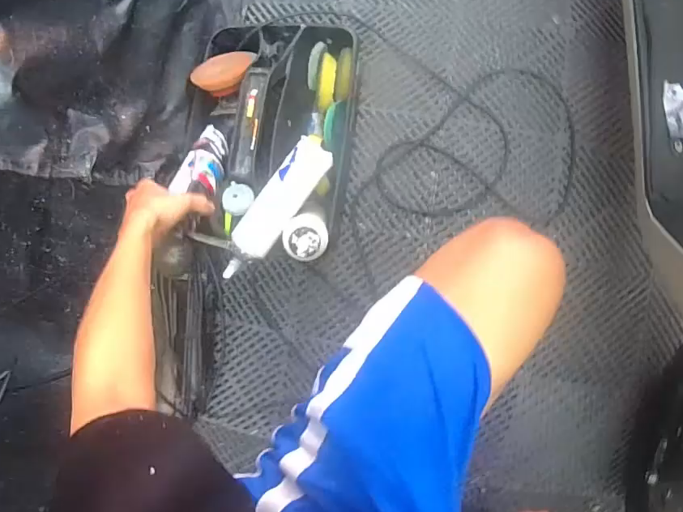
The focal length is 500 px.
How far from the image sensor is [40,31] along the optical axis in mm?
416

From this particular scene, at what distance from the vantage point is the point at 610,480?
723 millimetres

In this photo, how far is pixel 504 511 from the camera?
75.5cm

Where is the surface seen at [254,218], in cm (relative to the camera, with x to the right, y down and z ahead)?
(-11.7, -5.0, 66.8)

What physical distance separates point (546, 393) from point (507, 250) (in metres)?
0.44

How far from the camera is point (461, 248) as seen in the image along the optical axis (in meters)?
0.44

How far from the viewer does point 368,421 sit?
0.40 meters

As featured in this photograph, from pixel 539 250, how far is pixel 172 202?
1.375 ft

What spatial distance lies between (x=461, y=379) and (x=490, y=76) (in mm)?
565

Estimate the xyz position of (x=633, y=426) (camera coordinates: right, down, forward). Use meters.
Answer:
(0.500, 0.298, 0.715)

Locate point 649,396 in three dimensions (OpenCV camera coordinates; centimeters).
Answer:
(51.9, 24.3, 70.3)

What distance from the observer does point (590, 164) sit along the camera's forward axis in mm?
737

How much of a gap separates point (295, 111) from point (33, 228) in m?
0.43

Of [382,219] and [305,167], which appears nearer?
[305,167]

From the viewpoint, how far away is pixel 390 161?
2.610ft

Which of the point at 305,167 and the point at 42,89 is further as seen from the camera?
the point at 305,167

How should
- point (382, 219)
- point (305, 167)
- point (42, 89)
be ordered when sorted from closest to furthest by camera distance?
point (42, 89), point (305, 167), point (382, 219)

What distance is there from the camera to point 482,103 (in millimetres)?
768

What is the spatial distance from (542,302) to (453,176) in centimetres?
39.9

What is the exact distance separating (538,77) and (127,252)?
2.233ft

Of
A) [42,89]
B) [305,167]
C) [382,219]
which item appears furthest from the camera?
[382,219]

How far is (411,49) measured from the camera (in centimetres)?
79.1
